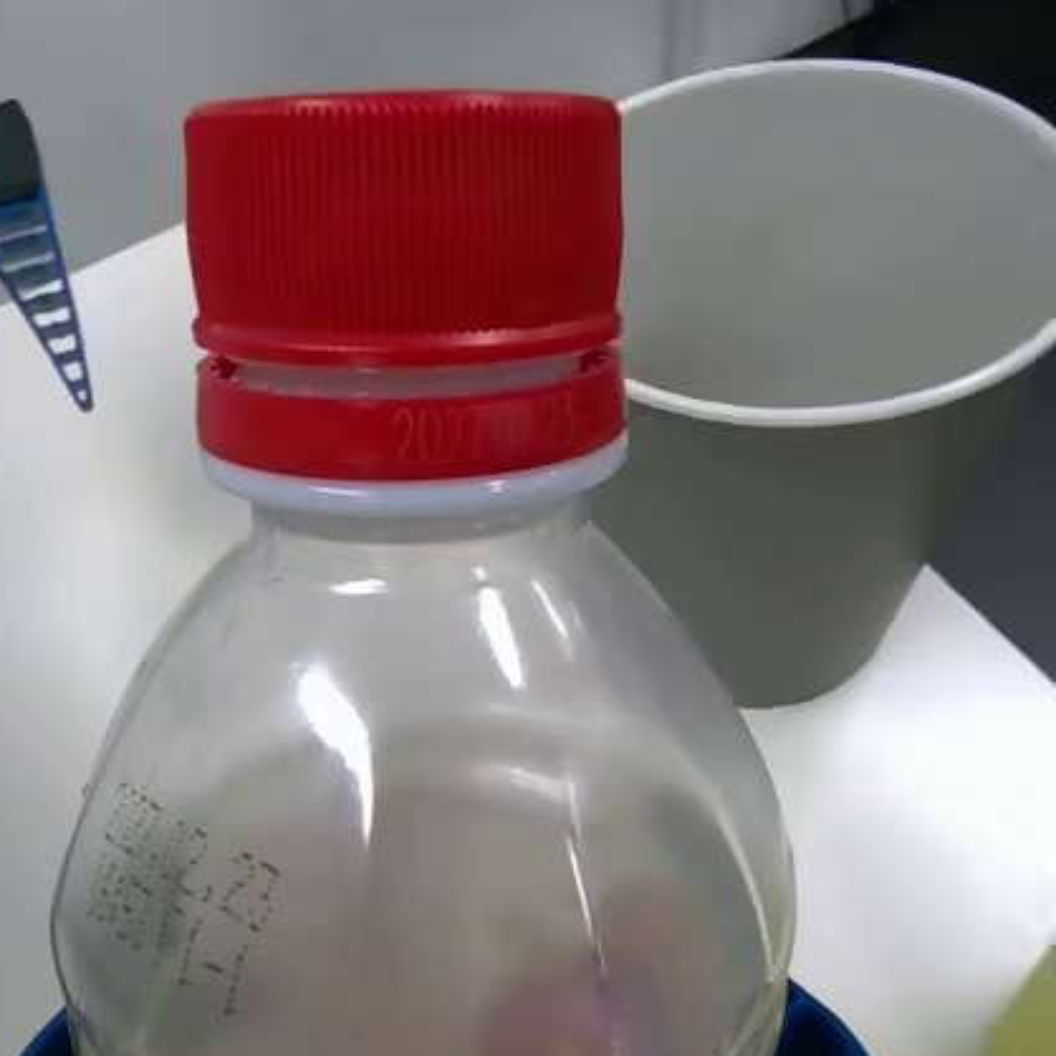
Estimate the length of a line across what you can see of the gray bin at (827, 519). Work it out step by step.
Actual span ≈ 27.9 cm
Edge pixels: (802, 700), (850, 65)
Span in pixels = √((850 − 802)² + (700 − 65)²) = 637 px
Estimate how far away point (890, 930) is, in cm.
43.0
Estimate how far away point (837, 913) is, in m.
0.438
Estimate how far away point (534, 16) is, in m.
1.746
